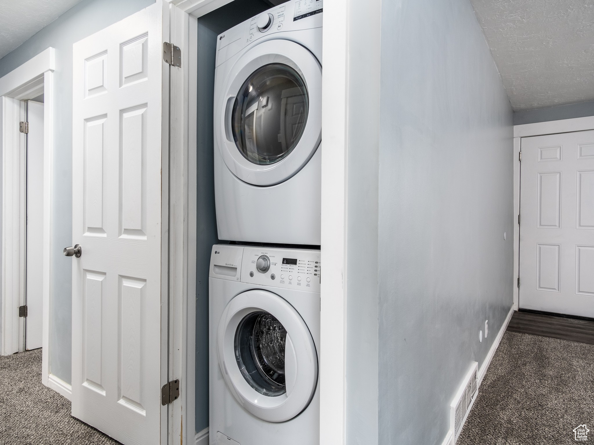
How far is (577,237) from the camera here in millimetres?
3506

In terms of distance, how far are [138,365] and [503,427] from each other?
1.74 metres

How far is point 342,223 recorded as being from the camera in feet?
3.10

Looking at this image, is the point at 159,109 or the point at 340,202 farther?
the point at 159,109

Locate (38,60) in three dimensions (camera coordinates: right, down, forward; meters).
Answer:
(-1.60, -1.00, 2.10)

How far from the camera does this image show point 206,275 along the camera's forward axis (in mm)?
1554

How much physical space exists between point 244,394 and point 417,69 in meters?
1.32

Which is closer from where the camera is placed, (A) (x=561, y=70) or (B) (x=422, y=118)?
(B) (x=422, y=118)

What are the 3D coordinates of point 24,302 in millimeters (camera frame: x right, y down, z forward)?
(-2028, 598, 2525)

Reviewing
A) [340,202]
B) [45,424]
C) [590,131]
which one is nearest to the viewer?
[340,202]

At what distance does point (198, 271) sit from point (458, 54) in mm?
1575

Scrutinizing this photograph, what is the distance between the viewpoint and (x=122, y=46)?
152cm

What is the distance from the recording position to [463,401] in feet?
5.46

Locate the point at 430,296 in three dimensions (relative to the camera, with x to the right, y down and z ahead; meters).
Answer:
(0.50, 0.28, 1.28)

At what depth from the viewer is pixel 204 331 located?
5.04 feet

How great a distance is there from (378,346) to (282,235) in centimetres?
53

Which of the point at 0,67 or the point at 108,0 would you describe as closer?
the point at 108,0

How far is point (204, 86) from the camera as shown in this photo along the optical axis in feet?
5.09

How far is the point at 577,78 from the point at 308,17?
2785 mm

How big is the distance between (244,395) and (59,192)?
5.26 feet

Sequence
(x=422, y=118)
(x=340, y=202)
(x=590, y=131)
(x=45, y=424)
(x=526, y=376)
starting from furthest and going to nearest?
(x=590, y=131), (x=526, y=376), (x=45, y=424), (x=422, y=118), (x=340, y=202)

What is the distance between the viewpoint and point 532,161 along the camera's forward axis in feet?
12.1

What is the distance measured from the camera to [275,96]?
4.29ft
